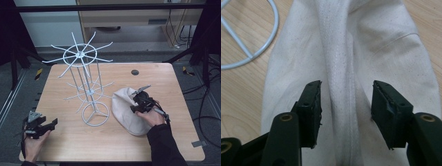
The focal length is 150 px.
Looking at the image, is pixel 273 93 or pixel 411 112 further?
pixel 273 93

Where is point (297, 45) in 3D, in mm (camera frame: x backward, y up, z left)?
(-180, 44, 41)

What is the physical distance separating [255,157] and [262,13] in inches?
8.34

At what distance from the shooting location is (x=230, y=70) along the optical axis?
0.627 ft

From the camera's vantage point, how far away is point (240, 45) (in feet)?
0.609

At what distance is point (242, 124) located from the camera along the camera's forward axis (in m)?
0.174

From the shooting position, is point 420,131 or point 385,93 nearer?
point 420,131

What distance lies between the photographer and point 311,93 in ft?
0.280

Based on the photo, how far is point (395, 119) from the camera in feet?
0.234

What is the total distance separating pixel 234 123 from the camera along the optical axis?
0.174 meters

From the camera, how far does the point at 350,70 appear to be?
0.289 feet

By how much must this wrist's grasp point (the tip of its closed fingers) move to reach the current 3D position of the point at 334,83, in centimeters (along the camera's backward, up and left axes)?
(2.7, 0.6, 0.9)

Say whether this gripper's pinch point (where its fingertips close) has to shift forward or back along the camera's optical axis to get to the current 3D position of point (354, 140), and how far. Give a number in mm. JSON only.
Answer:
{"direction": "back", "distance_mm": 29}

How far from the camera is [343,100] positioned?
0.084 m

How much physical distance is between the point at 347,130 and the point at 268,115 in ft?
0.393

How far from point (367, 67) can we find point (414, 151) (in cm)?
11.9

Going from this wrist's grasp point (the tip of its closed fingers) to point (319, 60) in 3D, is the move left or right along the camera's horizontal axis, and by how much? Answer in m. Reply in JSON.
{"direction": "left", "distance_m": 0.025}

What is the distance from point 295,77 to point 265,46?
6.5 cm

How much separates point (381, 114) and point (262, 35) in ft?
0.624

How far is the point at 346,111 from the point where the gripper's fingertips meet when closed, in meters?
0.030

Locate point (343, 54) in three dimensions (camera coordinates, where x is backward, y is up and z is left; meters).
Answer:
(-0.087, 0.017, -0.007)

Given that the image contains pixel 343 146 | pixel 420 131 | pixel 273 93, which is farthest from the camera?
pixel 273 93

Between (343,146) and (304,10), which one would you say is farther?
(304,10)

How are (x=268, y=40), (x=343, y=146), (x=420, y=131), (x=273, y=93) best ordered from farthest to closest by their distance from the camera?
1. (x=268, y=40)
2. (x=273, y=93)
3. (x=343, y=146)
4. (x=420, y=131)

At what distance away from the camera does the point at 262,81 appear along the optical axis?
18.8 centimetres

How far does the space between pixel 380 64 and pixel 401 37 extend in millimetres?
36

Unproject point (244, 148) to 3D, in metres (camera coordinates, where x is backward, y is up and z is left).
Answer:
(-0.061, -0.026, 0.035)
